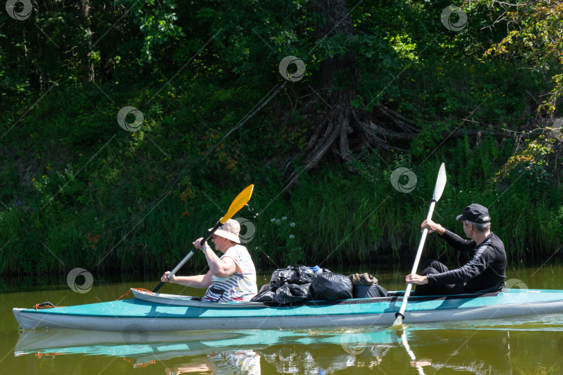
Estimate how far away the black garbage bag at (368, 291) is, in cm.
1303.9
